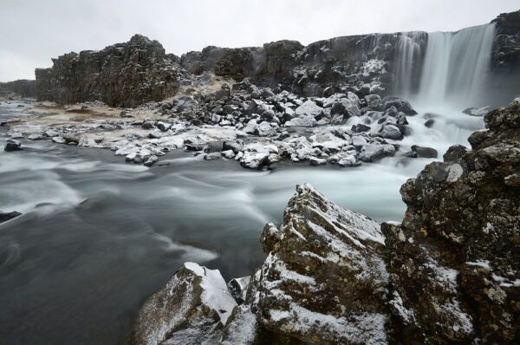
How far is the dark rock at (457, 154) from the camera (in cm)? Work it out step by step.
Edge pixels: (462, 145), (446, 162)
Real size ≈ 20.2 cm
Size in pixels = √((462 - 446)² + (162 - 145)²) = 23 px
Focal length ≈ 270 px
Depth = focal length · real size / size in pixels = 270 · 20.2 / 23 = 237.1 cm
